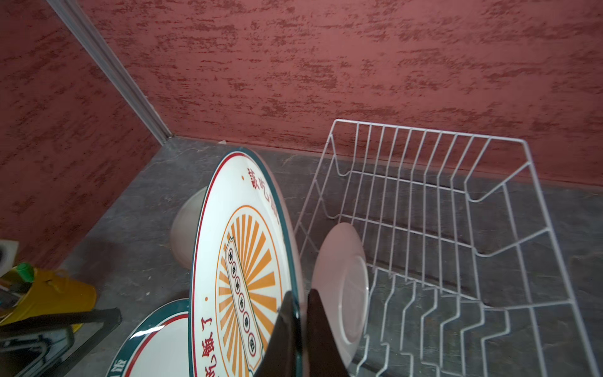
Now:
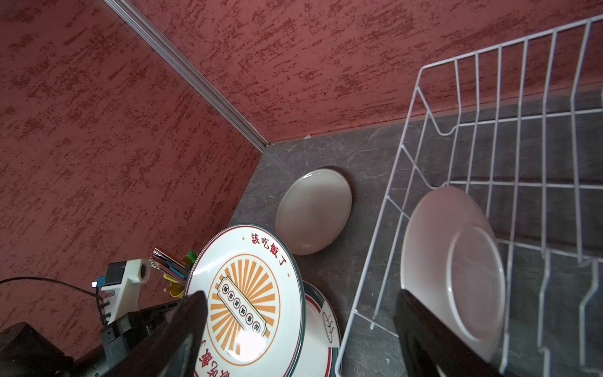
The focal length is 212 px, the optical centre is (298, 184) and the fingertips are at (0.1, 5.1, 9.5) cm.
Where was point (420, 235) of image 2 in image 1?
[327, 263]
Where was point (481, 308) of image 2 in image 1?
[354, 318]
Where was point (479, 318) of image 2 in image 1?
[353, 325]
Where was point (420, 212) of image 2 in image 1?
[329, 243]
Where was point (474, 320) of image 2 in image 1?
[350, 328]
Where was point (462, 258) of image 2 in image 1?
[348, 280]
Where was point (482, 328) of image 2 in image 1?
[353, 333]
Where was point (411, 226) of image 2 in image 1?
[322, 255]
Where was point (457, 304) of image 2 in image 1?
[343, 317]
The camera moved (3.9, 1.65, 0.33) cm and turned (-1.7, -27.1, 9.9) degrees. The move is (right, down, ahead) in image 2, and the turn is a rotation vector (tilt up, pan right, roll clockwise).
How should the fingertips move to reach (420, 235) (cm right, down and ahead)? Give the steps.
Match in image 1: (327, 263)
Lens distortion: small
Without the rotation = (327, 263) rotated by (1.7, 27.1, -9.9) degrees = (461, 255)
Shift in x = 461 - 420 = 41 px
Pixels from centre = 461 - 298 = 163 px
Depth = (focal length * move right - pixels from centre * move ahead) / shift = (212 * 3.9 - 163 * 0.33) / 41 = (826.8 - 53.79) / 41 = 773.01 / 41 = 18.9 cm
Right of the camera ~ 11.0 cm
Down from the camera ~ 4.2 cm
Offset = (right, down, depth) - fingertips = (11.0, 4.2, 18.9) - (0.1, 5.1, 9.5) = (10.9, -0.9, 9.4) cm
Between the fingers? no
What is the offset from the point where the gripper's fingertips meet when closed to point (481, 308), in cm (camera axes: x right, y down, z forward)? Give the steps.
Match in image 1: (354, 318)
Lens distortion: small
Without the rotation = (354, 318) rotated by (1.7, 27.1, -9.9) degrees = (518, 326)
Shift in x = 518 - 481 = 37 px
Pixels from centre = 518 - 298 = 220 px
Depth = (focal length * move right - pixels from centre * move ahead) / shift = (212 * 3.9 - 220 * 0.33) / 37 = (826.8 - 72.6) / 37 = 754.2 / 37 = 20.4 cm
Right of the camera ~ 17.7 cm
Down from the camera ~ 11.1 cm
Offset = (right, down, depth) - fingertips = (17.7, 11.1, 20.4) - (0.1, 5.1, 9.5) = (17.6, 6.0, 10.9) cm
Between the fingers? no
